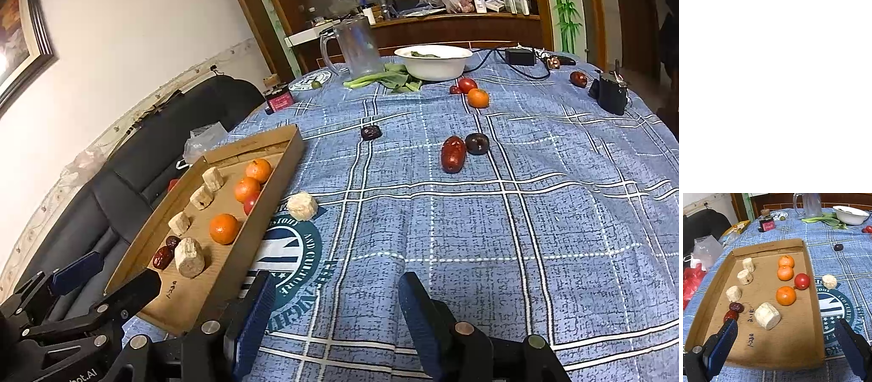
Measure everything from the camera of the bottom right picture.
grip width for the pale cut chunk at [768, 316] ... 3.9cm
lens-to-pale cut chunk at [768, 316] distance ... 19.8cm
